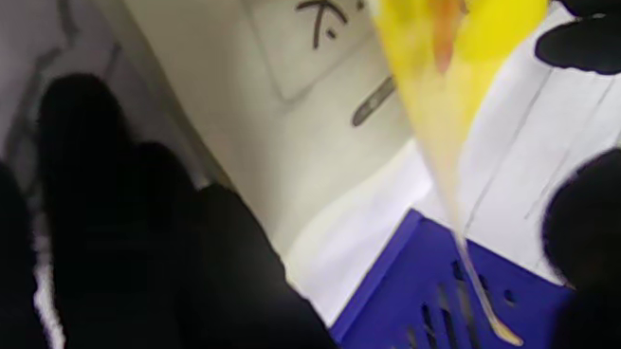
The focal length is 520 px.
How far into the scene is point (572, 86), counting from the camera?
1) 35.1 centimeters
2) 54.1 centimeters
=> 1) 35.1 centimeters
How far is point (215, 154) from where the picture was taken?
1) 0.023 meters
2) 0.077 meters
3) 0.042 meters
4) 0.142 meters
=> 4) 0.142 meters
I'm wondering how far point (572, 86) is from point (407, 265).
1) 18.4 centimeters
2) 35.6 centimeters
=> 1) 18.4 centimeters
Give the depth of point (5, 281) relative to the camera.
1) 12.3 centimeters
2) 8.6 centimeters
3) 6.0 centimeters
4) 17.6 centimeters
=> 2) 8.6 centimeters
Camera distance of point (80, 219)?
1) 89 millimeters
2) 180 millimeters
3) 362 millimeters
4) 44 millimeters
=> 1) 89 millimeters
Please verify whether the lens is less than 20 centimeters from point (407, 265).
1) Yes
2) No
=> 2) No
